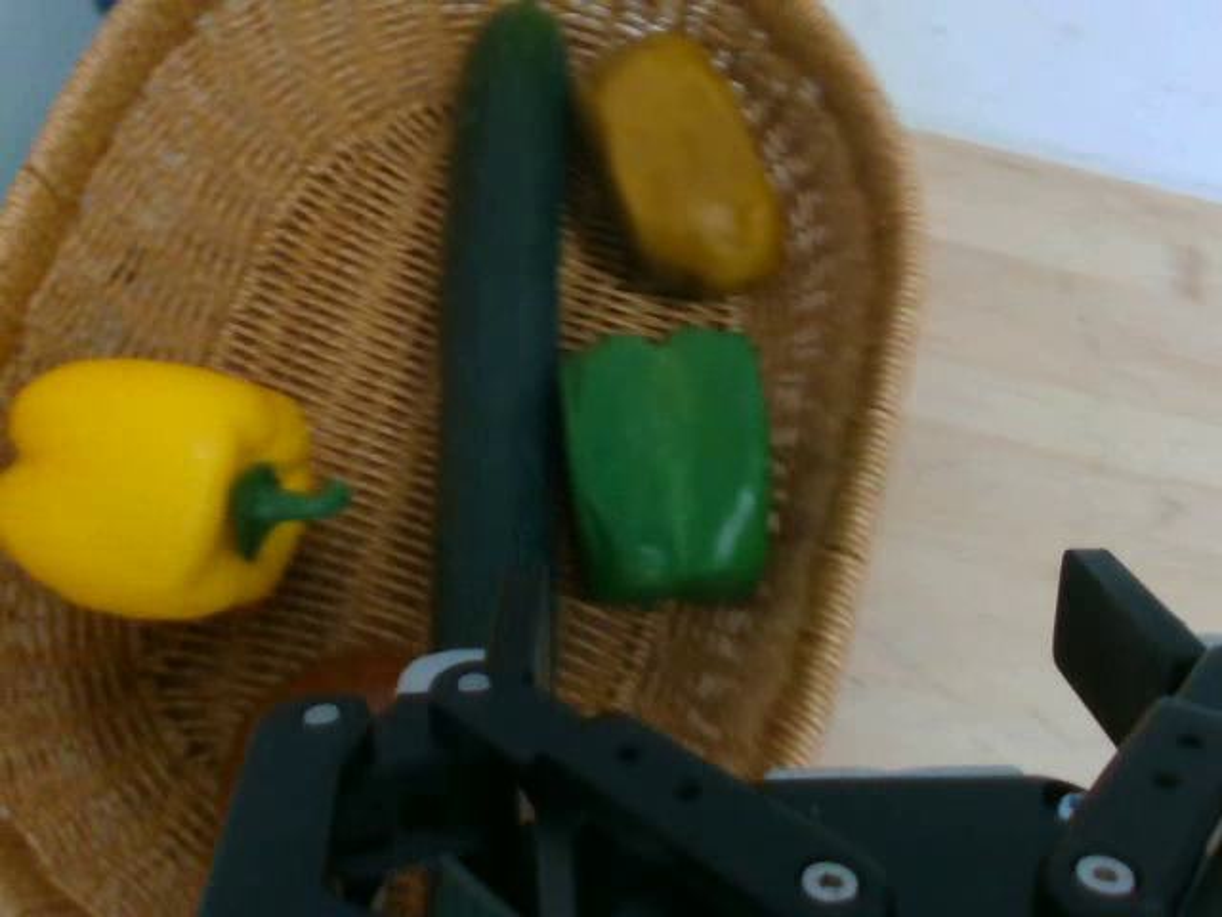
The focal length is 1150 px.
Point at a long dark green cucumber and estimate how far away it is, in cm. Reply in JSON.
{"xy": [501, 327], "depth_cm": 36.5}
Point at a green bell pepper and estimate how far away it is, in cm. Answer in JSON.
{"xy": [669, 470], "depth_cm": 33.4}
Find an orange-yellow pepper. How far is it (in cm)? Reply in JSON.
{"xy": [684, 165], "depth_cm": 38.2}
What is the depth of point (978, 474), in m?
0.41
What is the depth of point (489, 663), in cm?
14.1
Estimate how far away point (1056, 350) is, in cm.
42.9
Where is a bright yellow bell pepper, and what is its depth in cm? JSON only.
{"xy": [144, 486], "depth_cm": 31.9}
